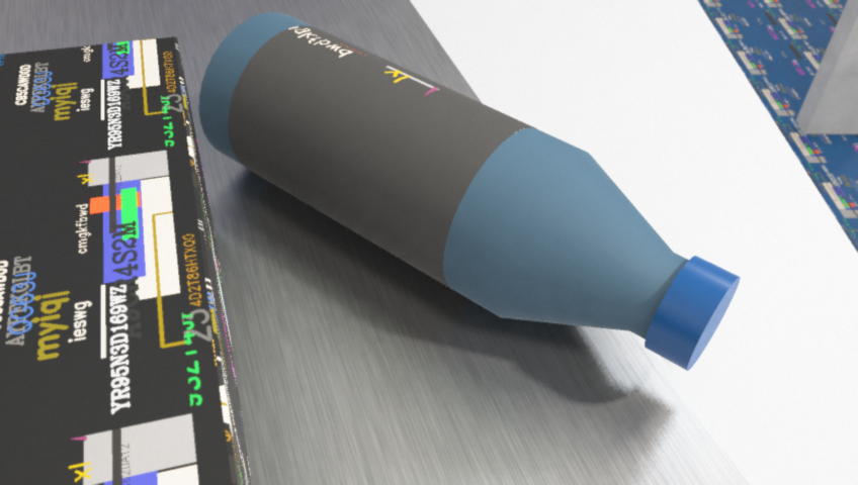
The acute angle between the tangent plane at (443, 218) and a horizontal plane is 65°.
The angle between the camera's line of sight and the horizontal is 43°.
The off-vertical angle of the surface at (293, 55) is 75°.
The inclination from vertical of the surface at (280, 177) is 13°.
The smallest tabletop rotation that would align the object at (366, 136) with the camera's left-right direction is 38°.
